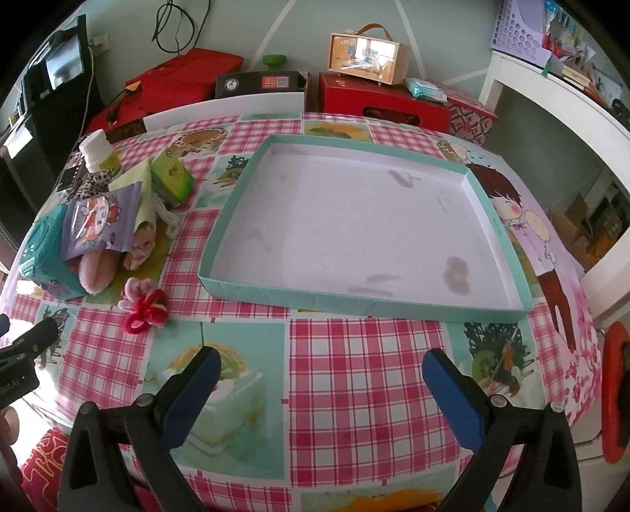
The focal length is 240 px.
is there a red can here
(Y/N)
N

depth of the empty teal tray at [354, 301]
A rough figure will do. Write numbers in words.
Sixteen centimetres

